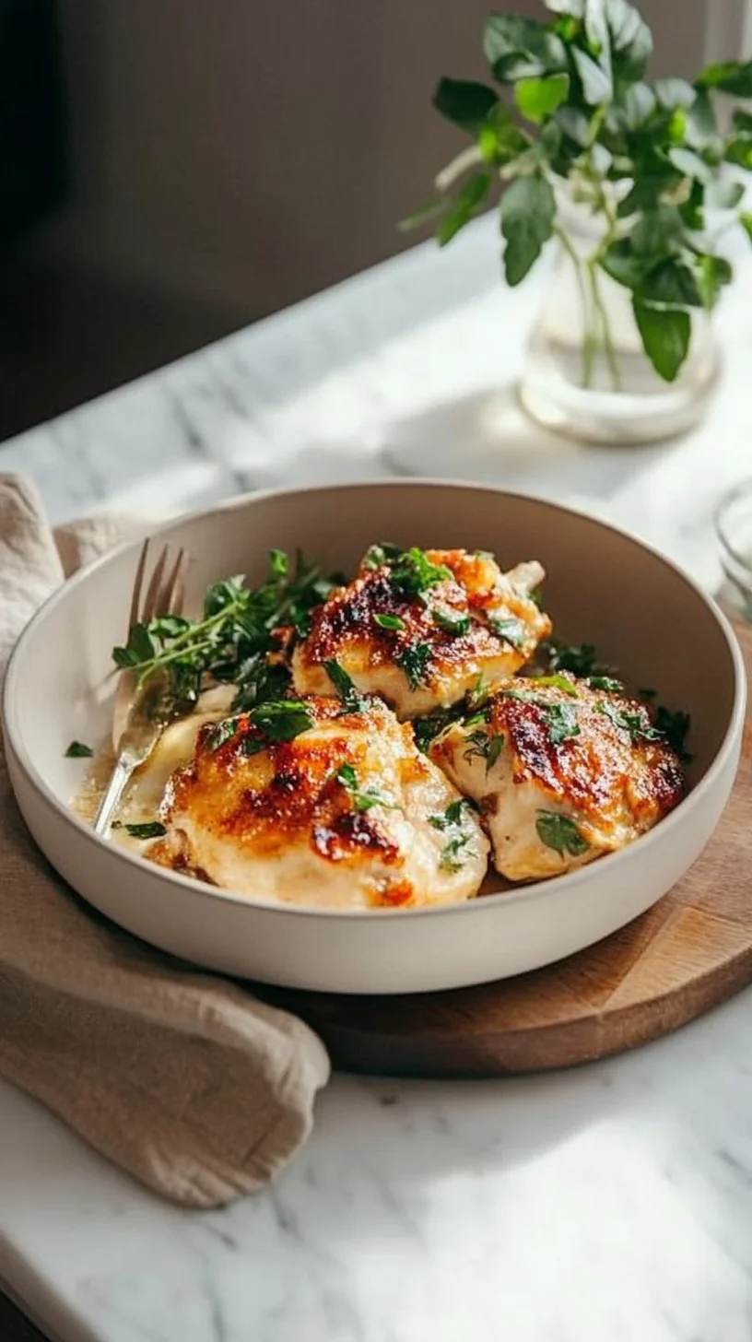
Find the true width of the fresh herb sprig seen at (229,636).
[a] 0.08m [b] 0.04m [c] 0.14m [d] 0.26m
Answer: b
Set the gripper width for the clear glass jar seen at (605,353): how wide is it?
[a] 0.08m [b] 0.16m [c] 0.05m [d] 0.29m
Answer: a
Compare the clear glass jar seen at (605,353) with the golden brown chicken thigh seen at (323,811): which one is closer to the camera?
[a] the golden brown chicken thigh [b] the clear glass jar
Answer: a
